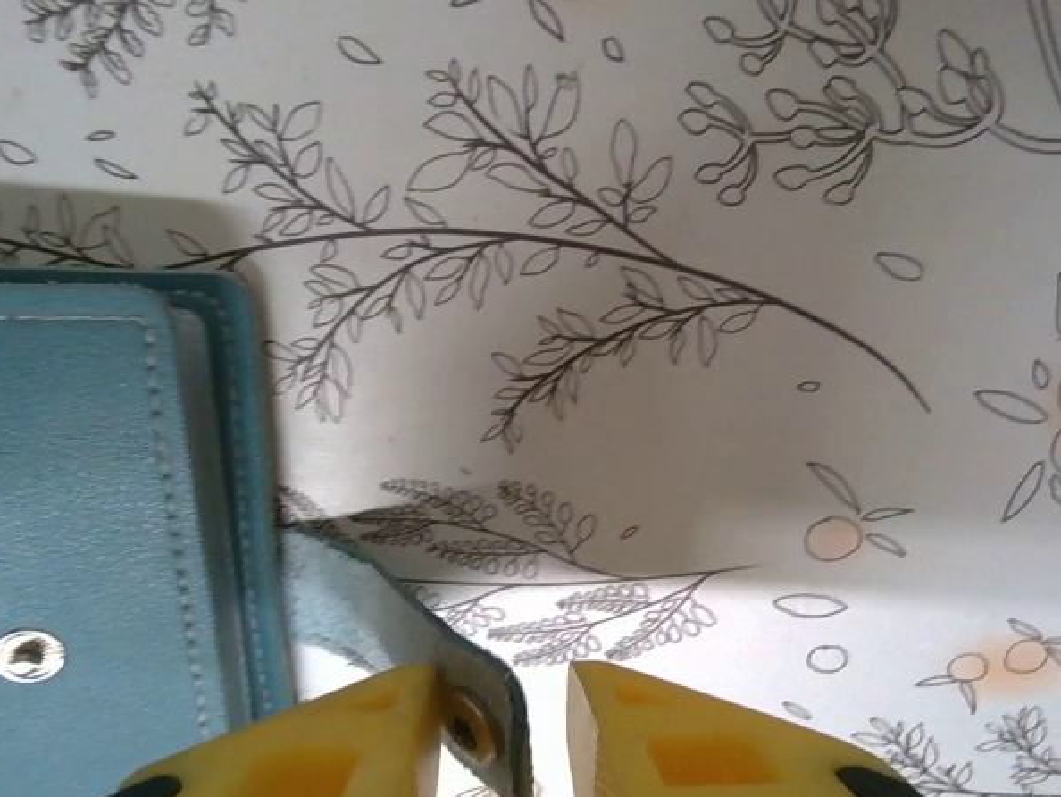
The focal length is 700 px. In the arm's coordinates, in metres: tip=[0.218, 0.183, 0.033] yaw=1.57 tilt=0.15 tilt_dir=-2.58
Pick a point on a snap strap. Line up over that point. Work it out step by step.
Snap strap: at (375, 615)
Spot straight below the gripper: (505, 694)
Error right in the picture ≈ -0.022 m
Error up in the picture ≈ 0.001 m
Picture right, in the arm's axes = (cos(yaw), sin(yaw)) = (cos(1.57), sin(1.57)) = (0.001, 1.000)
Picture up, in the arm's axes = (-sin(yaw), cos(yaw)) = (-1.000, 0.001)
Move = error right × picture right + error up × picture up = -0.022 × (0.001, 1.000) + 0.001 × (-1.000, 0.001) = (-0.001, -0.022) m
New position = tip + move = (0.218, 0.183) + (-0.001, -0.022) = (0.217, 0.161) m
Distance to move = √((-0.001)² + (-0.022)²) = 0.022 m
Lined up already (within 0.02 m)? 0.022 ≥ 0.02, so no
